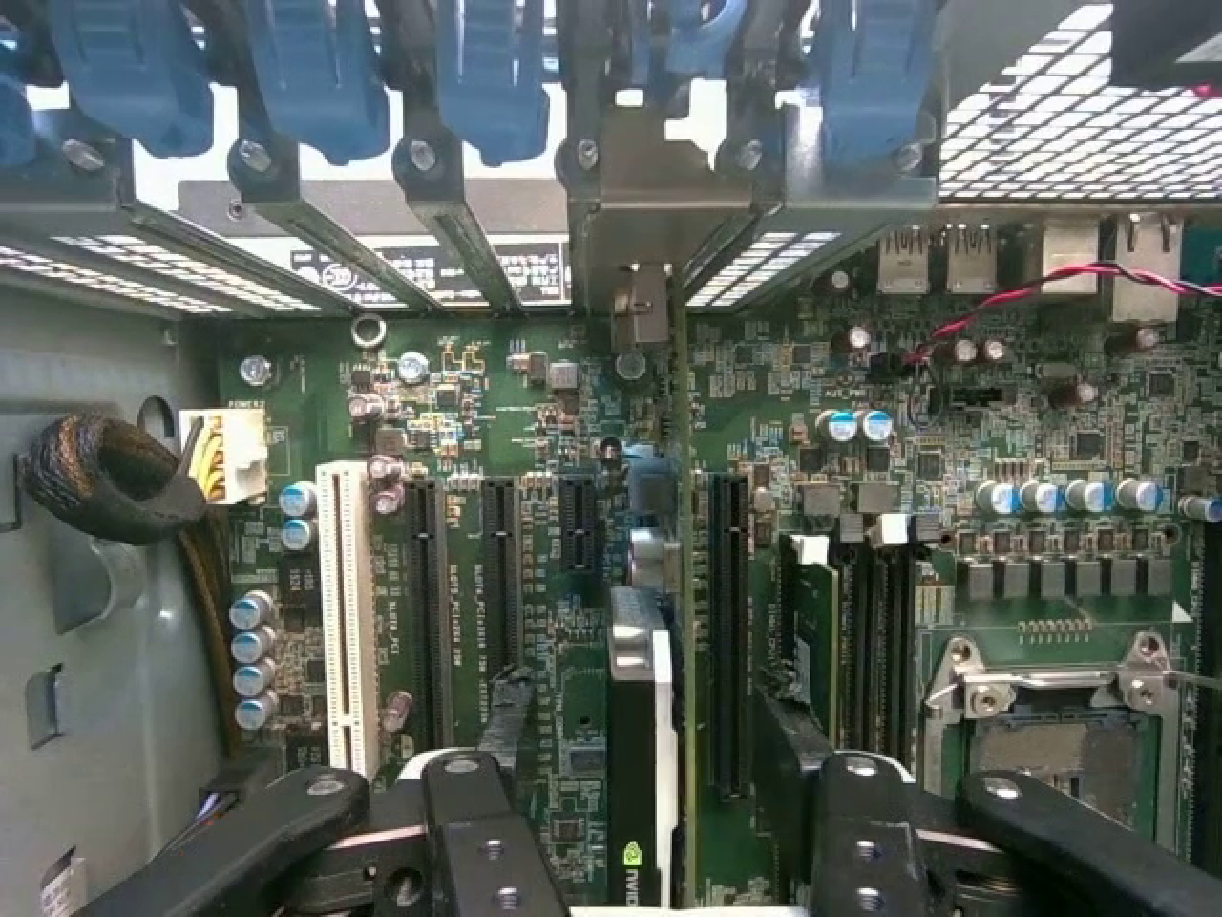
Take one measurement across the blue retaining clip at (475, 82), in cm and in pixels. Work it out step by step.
True span ~ 1.1 cm
Endpoints: (437, 83), (542, 81)
Span in the image = sqrt((542 - 437)**2 + (83 - 81)**2) = 105 px
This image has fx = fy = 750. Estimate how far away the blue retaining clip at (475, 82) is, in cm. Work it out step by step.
Distance from the camera = focal length * true span / span in the image = 750 * 1.1 / 105 = 7.9 cm
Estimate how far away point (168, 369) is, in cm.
18.9
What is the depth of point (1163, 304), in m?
0.179
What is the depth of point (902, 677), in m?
0.209
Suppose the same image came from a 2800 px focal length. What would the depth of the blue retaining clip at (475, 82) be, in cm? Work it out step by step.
Distance from the camera = focal length * true span / span in the image = 2800 * 1.1 / 105 = 29.3 cm
